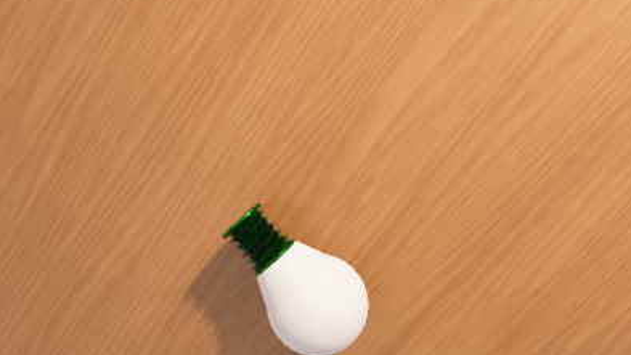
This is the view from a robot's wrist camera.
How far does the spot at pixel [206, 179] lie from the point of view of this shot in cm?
29.6
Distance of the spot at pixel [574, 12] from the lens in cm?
25.7
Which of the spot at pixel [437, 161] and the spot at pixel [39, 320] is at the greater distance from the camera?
spot at pixel [39, 320]
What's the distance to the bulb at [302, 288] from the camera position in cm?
25.0
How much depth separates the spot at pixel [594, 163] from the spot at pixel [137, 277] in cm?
4.7
